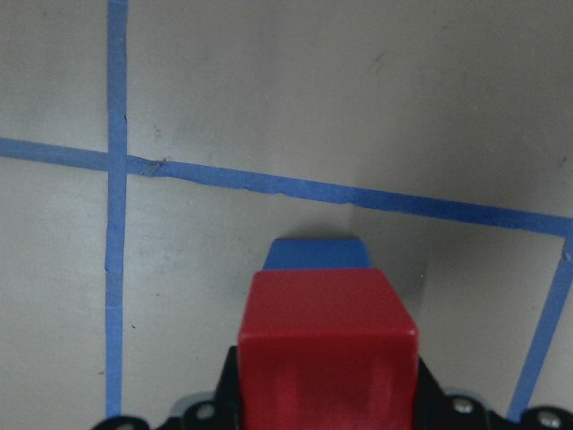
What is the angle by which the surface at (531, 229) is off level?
About 0°
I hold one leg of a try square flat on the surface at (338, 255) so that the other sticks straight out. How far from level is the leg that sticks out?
About 2°
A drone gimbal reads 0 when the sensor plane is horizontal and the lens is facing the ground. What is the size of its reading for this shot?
About 16°
